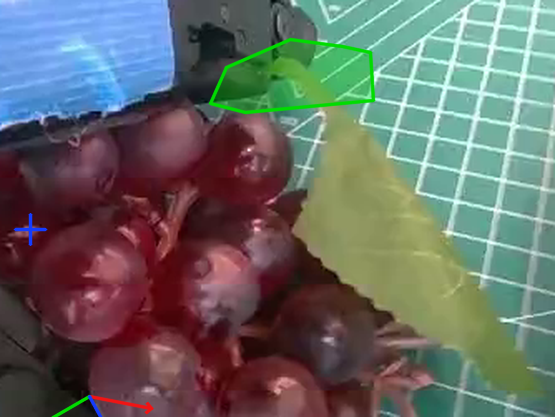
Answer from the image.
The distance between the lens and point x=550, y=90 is 0.193 m.
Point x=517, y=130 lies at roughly 0.185 m from the camera.
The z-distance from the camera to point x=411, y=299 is 0.114 m.
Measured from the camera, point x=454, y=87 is 0.195 m away.
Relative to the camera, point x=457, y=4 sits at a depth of 0.217 m.
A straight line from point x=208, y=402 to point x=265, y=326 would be 0.021 m long.
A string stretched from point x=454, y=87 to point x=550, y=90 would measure 0.025 m.
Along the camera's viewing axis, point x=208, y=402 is 0.106 m out.
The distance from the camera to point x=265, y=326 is 0.123 m.
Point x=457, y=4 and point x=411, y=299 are 0.134 m apart.
